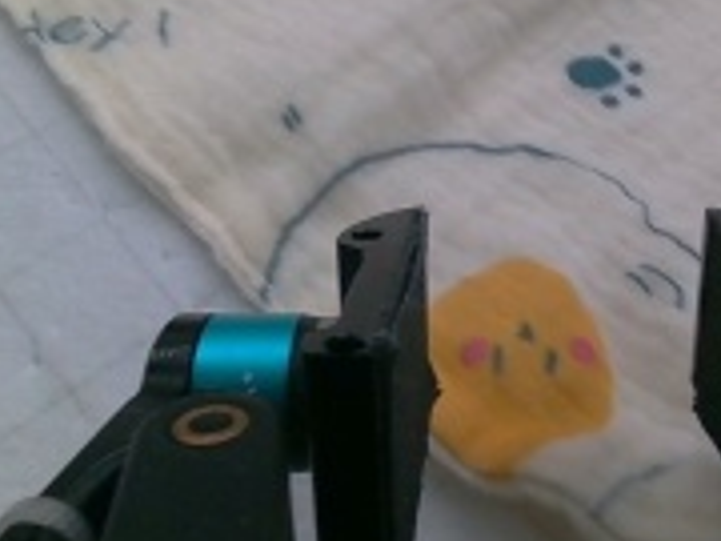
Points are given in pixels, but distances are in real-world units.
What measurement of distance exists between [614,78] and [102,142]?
0.317 feet

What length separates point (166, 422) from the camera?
2.81 inches

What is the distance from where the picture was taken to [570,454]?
129 mm

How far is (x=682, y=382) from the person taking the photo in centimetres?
13.4

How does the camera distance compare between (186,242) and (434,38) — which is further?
(434,38)

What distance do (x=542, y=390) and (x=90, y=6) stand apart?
0.383ft

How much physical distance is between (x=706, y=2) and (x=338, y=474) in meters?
0.146

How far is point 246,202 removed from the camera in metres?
0.154

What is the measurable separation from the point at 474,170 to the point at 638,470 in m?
0.060

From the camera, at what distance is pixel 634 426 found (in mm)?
131

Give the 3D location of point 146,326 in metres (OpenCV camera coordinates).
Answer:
(-0.033, 0.009, 0.142)

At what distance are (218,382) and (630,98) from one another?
11.3 centimetres

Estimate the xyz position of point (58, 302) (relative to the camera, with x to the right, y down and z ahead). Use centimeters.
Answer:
(-4.7, 0.5, 14.5)

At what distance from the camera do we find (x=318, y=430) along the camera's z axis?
75 millimetres

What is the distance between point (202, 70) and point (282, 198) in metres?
0.034

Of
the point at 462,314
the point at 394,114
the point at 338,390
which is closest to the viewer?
the point at 338,390

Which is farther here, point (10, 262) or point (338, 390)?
point (10, 262)

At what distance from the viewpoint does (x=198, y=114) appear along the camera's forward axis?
164mm

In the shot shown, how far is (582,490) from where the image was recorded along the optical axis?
0.414 ft

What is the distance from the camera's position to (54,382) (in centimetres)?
13.9

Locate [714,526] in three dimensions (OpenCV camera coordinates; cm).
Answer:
(5.2, 3.8, 12.3)

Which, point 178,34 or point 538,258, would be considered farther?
point 178,34

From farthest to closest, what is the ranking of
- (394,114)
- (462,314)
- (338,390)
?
(394,114), (462,314), (338,390)
